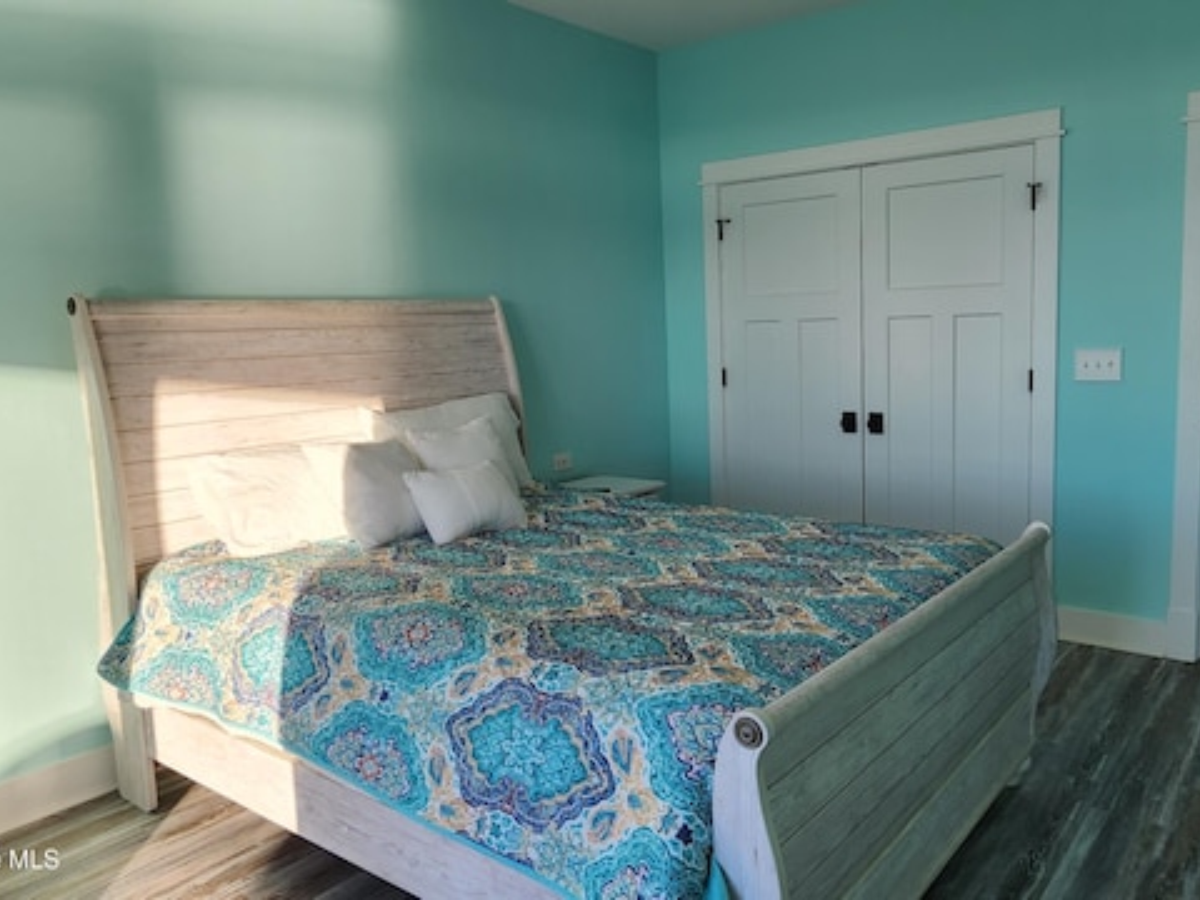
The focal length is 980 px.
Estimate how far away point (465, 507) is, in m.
3.148
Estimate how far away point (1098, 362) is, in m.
3.846
